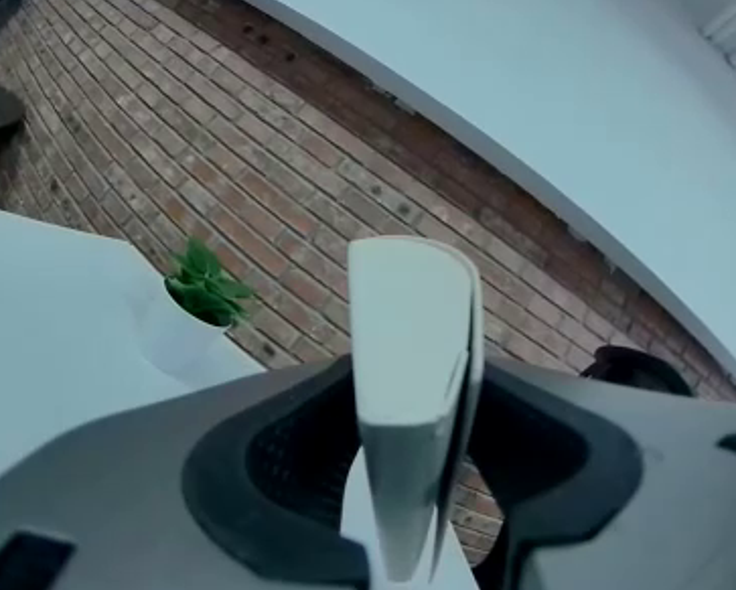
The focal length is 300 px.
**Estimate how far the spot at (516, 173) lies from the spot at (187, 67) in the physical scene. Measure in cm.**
102.3 cm

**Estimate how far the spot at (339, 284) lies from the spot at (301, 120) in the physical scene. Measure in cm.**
45.1 cm

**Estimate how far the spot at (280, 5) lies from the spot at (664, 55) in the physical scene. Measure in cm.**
138.8 cm

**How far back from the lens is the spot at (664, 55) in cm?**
58.5 cm

